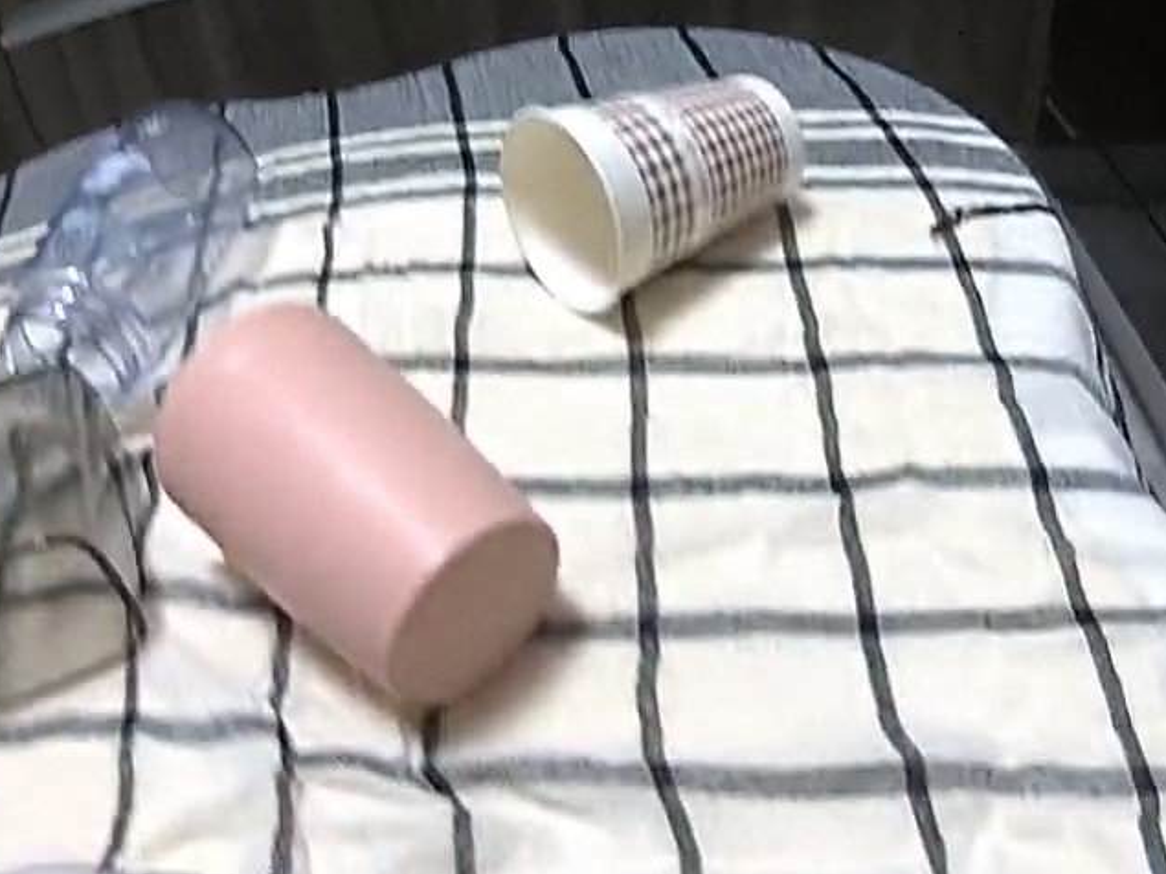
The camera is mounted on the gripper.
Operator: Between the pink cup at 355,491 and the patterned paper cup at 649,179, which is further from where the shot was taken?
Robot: the patterned paper cup
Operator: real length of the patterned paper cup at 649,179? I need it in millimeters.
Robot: 108 mm
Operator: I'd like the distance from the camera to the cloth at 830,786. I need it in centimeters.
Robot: 27.6 cm
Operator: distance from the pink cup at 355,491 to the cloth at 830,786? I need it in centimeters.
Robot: 13.7 cm
